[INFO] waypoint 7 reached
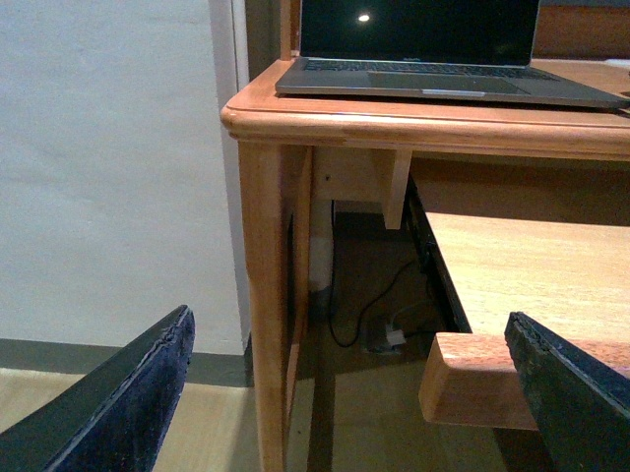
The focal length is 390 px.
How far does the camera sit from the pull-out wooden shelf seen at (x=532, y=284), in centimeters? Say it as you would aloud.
Twenty-five centimetres
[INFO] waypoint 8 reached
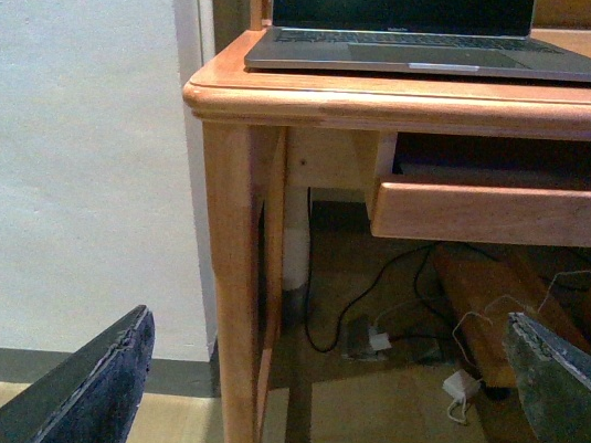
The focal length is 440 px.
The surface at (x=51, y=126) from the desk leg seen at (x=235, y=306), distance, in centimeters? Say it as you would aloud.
Forty-two centimetres
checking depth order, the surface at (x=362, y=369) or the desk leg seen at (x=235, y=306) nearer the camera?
The desk leg seen at (x=235, y=306)
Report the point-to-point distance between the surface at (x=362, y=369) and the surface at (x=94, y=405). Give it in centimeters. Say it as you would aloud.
Ninety-six centimetres
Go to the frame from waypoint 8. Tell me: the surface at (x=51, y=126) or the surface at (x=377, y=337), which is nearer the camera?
The surface at (x=51, y=126)
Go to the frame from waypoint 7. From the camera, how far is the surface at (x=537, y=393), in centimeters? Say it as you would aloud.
Nine centimetres
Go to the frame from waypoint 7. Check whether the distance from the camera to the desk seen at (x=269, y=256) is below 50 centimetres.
Yep
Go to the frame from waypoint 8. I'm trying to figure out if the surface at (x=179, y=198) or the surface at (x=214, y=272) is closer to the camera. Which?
The surface at (x=214, y=272)
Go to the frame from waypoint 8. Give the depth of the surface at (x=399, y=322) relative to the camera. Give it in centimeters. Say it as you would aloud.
One hundred ten centimetres
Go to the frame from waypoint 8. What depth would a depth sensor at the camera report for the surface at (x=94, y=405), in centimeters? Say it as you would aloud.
Seven centimetres
